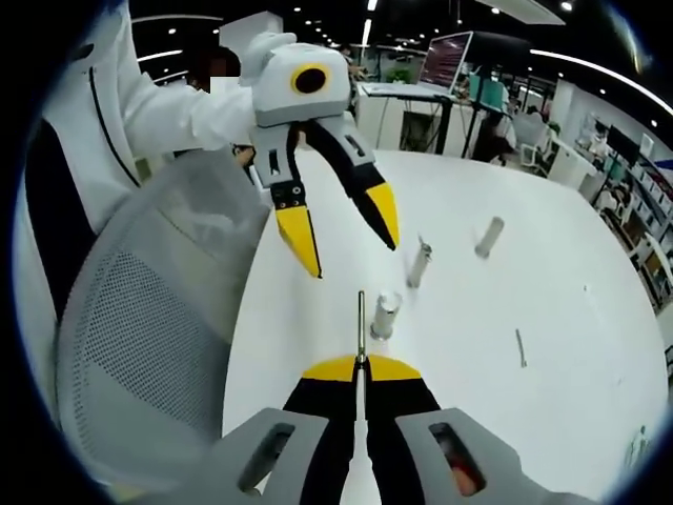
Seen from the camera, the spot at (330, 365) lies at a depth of 94 mm.
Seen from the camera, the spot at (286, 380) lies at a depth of 189 mm.
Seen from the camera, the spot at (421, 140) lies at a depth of 1951 mm.
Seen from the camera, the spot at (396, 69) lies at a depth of 2181 mm.
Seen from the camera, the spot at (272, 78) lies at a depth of 110 mm.
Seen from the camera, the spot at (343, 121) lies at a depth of 168 mm.
